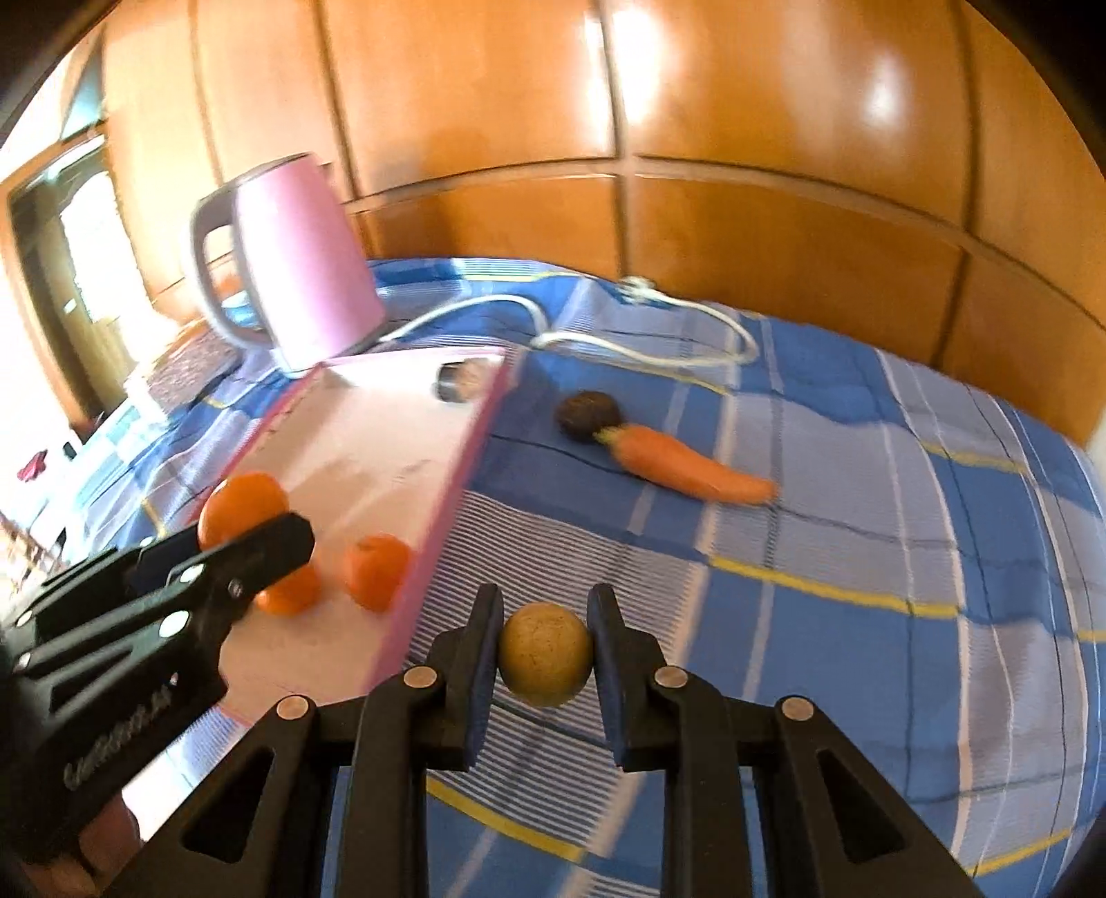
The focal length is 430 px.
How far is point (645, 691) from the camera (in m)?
0.073
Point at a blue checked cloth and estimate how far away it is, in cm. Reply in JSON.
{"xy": [865, 553], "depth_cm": 19.3}
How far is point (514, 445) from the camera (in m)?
0.285
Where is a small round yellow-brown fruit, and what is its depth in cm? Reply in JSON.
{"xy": [547, 653], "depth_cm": 9.5}
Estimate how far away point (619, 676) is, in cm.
7.8
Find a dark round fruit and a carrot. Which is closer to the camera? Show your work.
Dark round fruit: pixel (588, 413), depth ≈ 27.3 cm
Carrot: pixel (692, 468), depth ≈ 23.2 cm
Compare the depths: 23.2 < 27.3
Closer: carrot
